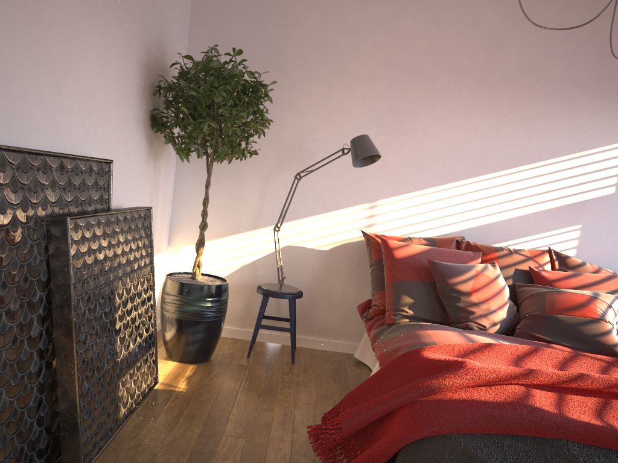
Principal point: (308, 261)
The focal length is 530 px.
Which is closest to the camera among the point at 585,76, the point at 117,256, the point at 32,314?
the point at 32,314

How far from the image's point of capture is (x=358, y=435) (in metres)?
2.23

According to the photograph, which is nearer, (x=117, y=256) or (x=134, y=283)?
(x=117, y=256)

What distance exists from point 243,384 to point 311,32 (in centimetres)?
252

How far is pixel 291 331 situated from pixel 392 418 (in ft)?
5.36

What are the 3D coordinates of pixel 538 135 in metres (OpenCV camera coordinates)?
(1.69, -0.93, 3.94)

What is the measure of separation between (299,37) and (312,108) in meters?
0.51

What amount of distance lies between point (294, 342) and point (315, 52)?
2.15m

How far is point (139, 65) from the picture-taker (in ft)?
9.73

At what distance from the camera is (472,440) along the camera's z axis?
1913 mm

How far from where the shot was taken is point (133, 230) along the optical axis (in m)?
2.71

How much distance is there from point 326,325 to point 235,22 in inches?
92.2

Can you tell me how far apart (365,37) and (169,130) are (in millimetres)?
1582

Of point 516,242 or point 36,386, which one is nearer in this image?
point 36,386

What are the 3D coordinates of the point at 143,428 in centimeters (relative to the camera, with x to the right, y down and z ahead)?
(-79, 80, 255)

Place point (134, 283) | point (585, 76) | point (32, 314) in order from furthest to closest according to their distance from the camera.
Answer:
point (585, 76) > point (134, 283) > point (32, 314)

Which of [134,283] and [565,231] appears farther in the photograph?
[565,231]

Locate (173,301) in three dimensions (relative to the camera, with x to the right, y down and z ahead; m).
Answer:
(-0.85, 0.26, 3.37)

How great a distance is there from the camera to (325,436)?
215cm

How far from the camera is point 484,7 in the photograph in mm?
3826

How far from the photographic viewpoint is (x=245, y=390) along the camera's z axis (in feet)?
10.4

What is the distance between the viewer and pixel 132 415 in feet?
8.75

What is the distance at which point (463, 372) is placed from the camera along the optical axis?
2.14 meters
